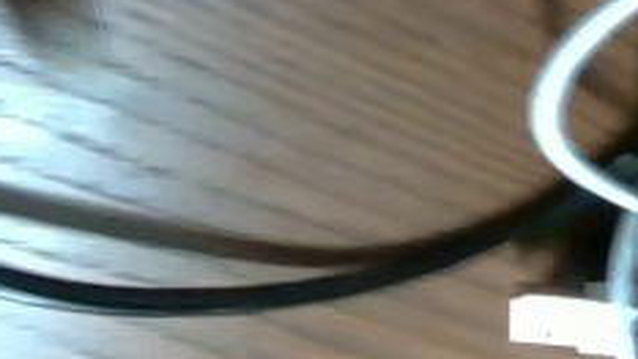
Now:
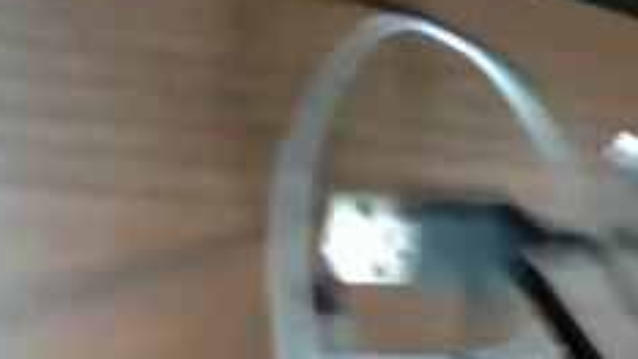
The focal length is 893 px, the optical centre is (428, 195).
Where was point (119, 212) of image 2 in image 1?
out of view
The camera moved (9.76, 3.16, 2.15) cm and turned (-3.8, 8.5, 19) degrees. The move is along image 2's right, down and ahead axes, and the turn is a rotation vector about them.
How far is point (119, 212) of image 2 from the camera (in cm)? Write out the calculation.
In image 1: out of view, so can't triangulate
Depth: about 20.8 cm
